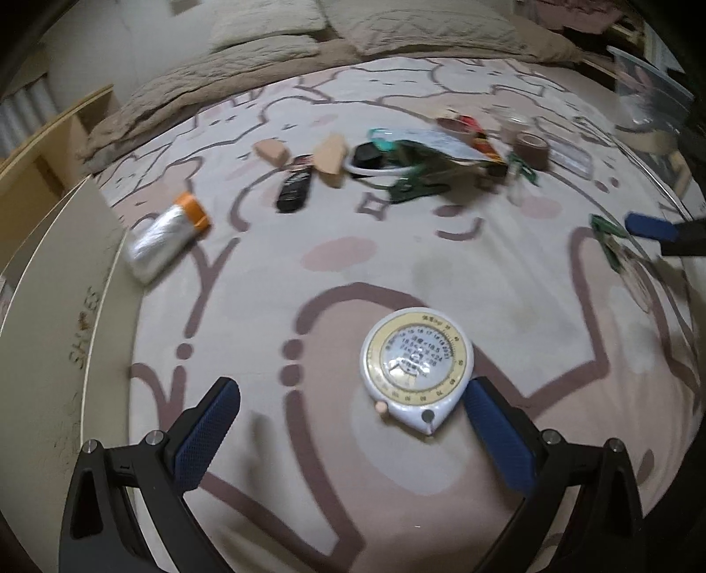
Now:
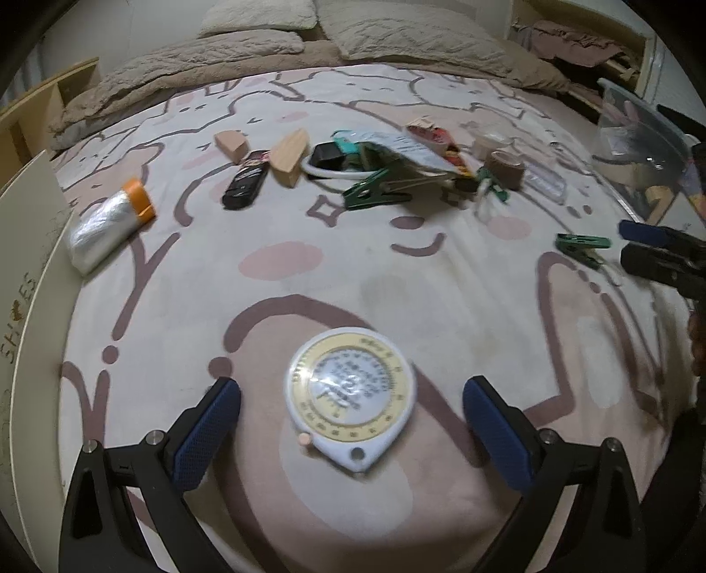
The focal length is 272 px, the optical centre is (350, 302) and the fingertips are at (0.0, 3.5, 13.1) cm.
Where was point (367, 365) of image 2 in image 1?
[430, 338]
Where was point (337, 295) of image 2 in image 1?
[394, 280]
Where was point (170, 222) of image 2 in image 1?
[227, 229]
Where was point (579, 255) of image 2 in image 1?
[607, 231]
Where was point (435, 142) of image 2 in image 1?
[463, 132]
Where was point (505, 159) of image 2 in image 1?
[530, 142]
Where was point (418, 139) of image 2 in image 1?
[447, 132]
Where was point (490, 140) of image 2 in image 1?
[514, 123]
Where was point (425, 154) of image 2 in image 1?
[456, 146]
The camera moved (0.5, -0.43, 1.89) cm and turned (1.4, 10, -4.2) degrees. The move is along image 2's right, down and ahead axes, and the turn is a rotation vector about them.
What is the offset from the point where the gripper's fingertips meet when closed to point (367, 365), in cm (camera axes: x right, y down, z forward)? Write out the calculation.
In image 1: (430, 338)
Lens distortion: small
Corrected for the turn = (430, 338) rotated by (-1.4, -10, 4.2) degrees = (378, 347)
Disparity in y = 347 − 365 = -18 px
Pixels from centre = 347 − 302 = 45 px
Depth = (focal length × move down − pixels from centre × move ahead) / disparity = (272 × (-0.43) − 45 × 1.89) / (-18) = (-116.96 − 85.05) / (-18) = -202.01 / (-18) = 11.2 cm
Right of the camera = (x − centre x) × depth / focal length = (367 − 350) × 11.2 / 272 = 0.7 cm
Down from the camera = (y − centre y) × depth / focal length = (365 − 302) × 11.2 / 272 = 2.6 cm
From the fingertips = (right, down, depth) − fingertips = (0.7, 2.6, 11.2) − (0.0, 3.5, 13.1) = (0.7, -0.9, -1.9) cm
Between the fingers? maybe
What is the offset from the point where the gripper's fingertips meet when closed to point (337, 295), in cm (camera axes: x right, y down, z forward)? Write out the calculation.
In image 1: (394, 280)
Lens distortion: small
Corrected for the turn = (394, 280) rotated by (-1.4, -10, 4.2) degrees = (347, 288)
Disparity in x = 347 − 337 = 10 px
Pixels from centre = 347 − 350 = -3 px
Depth = (focal length × move right − pixels from centre × move ahead) / disparity = (272 × 0.5 − (-3) × 1.89) / 10 = (136 − (-5.67)) / 10 = 141.67 / 10 = 14.2 cm
Right of the camera = (x − centre x) × depth / focal length = (337 − 350) × 14.2 / 272 = -0.7 cm
Down from the camera = (y − centre y) × depth / focal length = (295 − 302) × 14.2 / 272 = -0.4 cm
From the fingertips = (right, down, depth) − fingertips = (-0.7, -0.4, 14.2) − (0.0, 3.5, 13.1) = (-0.7, -3.9, 1.1) cm
Between the fingers? no
